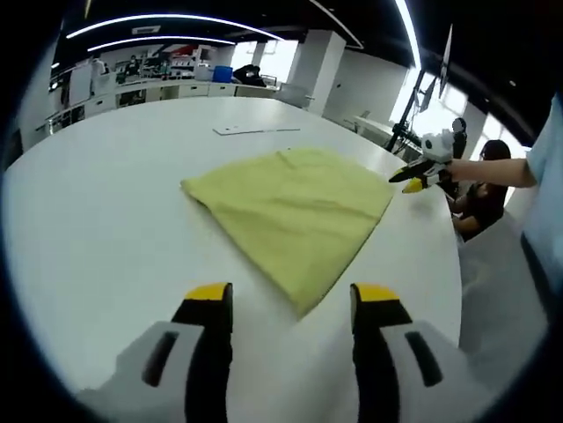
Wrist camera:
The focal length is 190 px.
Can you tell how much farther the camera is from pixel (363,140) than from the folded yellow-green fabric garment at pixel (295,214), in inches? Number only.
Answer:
22.1
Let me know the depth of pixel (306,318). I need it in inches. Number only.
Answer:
5.0
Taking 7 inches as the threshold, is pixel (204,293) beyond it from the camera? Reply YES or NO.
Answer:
NO
